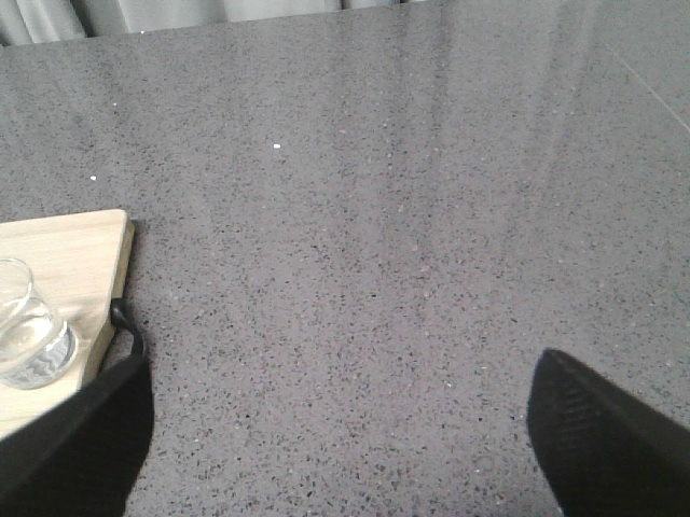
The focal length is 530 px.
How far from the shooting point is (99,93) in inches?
20.89

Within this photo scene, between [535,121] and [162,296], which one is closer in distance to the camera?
[162,296]

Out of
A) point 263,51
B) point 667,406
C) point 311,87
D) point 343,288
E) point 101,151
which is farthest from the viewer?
point 263,51

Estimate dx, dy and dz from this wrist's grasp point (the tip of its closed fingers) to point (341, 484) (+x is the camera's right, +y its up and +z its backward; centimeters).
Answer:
(-0.5, -8.9, -15.4)

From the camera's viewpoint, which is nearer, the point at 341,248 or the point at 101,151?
the point at 341,248

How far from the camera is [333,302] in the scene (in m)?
0.35

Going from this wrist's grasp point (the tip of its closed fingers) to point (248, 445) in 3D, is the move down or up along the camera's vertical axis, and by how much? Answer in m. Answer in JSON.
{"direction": "down", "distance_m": 0.075}

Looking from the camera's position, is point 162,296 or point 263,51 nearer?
point 162,296

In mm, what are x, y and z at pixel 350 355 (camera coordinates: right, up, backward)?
(1, -66, -320)

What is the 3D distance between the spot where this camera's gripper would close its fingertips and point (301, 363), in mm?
206

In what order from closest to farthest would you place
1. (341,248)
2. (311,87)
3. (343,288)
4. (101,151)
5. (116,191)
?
(343,288) → (341,248) → (116,191) → (101,151) → (311,87)

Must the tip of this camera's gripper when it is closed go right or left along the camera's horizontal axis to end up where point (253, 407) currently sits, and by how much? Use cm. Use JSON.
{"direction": "left", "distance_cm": 5.5}

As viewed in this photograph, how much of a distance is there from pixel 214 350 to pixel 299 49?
37.4 centimetres

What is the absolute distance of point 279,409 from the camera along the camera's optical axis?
0.981 ft

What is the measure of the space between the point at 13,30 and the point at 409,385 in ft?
1.99

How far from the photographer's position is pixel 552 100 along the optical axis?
488 mm

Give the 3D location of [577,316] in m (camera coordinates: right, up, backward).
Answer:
(0.142, -0.043, -0.331)

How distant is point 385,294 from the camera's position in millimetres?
349

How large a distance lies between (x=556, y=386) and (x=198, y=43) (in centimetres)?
59.1

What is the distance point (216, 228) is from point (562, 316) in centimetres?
24.9

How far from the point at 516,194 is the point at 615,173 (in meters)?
0.08

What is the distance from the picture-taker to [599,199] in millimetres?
400

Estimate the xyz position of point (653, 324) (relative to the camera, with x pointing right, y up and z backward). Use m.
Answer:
(0.186, -0.047, -0.325)

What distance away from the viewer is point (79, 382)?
0.30m

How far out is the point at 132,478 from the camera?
9.2 cm

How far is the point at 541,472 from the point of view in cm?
10.1

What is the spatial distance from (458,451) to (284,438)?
3.68 inches
